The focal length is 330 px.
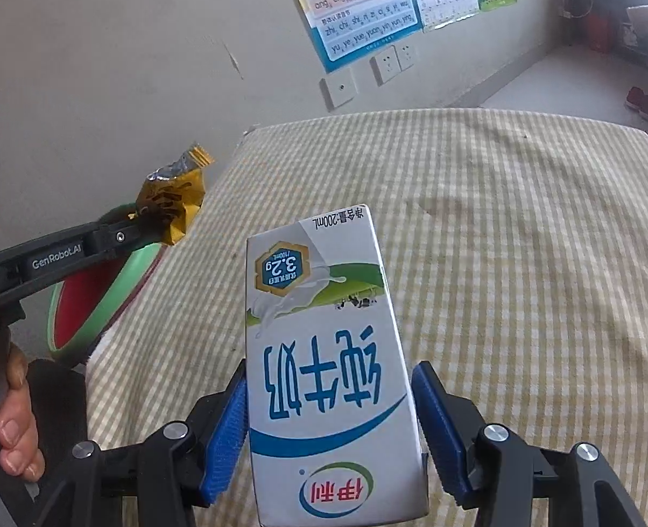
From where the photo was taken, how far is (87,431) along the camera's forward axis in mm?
209

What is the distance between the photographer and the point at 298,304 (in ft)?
0.36

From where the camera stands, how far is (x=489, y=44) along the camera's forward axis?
986mm

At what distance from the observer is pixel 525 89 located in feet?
3.65

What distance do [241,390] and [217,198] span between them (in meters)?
0.32

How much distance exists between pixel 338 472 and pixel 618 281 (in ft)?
0.73

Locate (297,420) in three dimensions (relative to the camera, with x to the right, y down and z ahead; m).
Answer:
(-0.008, 0.045, 0.089)

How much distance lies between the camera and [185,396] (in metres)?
0.23

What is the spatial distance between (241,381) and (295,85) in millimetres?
721

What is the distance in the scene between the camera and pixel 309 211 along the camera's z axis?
12.00 inches

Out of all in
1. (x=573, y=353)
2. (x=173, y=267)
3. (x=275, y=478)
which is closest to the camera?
(x=275, y=478)

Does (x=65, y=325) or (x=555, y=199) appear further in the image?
(x=65, y=325)

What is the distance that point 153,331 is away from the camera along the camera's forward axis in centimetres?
28.2

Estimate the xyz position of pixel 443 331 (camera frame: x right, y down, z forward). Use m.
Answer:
(0.074, 0.041, 0.194)

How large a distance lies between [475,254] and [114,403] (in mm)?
330

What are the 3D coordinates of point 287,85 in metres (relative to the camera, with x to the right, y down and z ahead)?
(-0.082, -0.396, 0.659)

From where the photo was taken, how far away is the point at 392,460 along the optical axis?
0.08 meters

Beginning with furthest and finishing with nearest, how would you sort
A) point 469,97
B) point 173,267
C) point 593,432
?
point 469,97, point 173,267, point 593,432

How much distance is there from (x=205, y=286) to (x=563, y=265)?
0.29m

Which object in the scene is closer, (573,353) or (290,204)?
(573,353)

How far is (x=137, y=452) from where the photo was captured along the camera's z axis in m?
0.07

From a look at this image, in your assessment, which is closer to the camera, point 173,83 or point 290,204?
point 290,204

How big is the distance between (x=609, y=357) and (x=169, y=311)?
1.157 feet
